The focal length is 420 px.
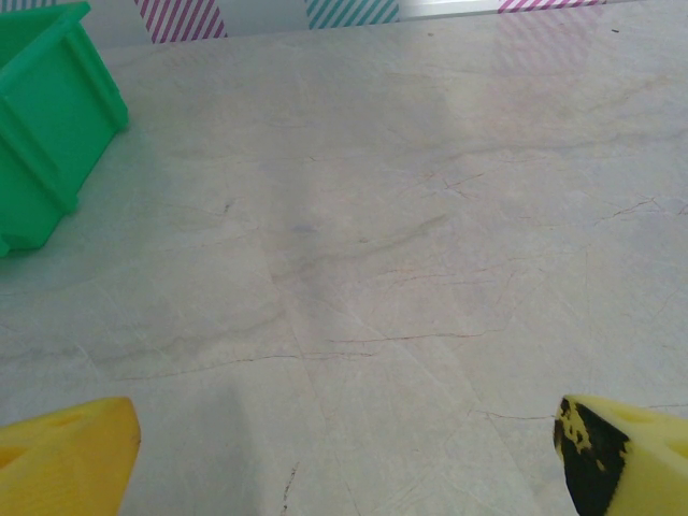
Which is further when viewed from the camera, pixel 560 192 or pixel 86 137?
pixel 86 137

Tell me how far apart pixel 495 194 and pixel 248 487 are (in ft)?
0.595

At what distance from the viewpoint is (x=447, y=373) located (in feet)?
0.550

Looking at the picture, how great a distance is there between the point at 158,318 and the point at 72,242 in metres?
0.093

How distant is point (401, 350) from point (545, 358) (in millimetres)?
56

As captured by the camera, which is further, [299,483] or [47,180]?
[47,180]

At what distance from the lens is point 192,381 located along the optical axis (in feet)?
0.593

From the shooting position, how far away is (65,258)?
242mm

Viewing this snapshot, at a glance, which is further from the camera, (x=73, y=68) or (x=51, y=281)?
(x=73, y=68)

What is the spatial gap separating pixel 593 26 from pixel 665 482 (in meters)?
0.371

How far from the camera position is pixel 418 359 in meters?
0.173

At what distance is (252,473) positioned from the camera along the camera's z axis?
0.505 ft

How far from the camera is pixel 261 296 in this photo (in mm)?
205

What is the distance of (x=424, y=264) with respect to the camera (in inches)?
7.99

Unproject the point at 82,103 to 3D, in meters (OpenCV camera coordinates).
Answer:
(-0.172, -0.104, 0.281)

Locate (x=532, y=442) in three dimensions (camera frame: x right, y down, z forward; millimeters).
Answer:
(68, 64, 147)

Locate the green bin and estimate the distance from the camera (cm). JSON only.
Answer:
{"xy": [43, 118], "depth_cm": 24.6}

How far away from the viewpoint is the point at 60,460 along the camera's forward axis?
0.070 m
